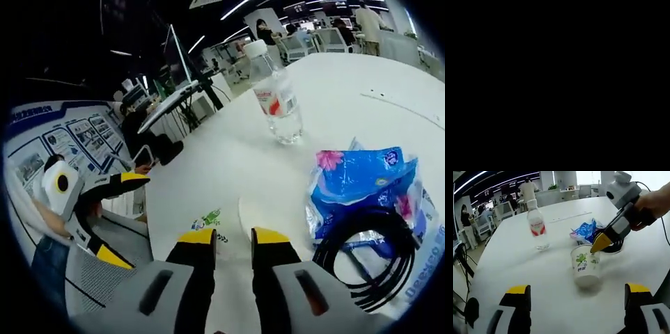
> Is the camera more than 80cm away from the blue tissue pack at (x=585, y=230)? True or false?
false
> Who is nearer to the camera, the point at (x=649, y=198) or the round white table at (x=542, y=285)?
the point at (x=649, y=198)
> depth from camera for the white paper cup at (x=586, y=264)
19.5cm
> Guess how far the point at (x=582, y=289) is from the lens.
21.1cm
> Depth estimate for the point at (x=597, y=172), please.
242.2cm
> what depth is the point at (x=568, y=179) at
421.6cm
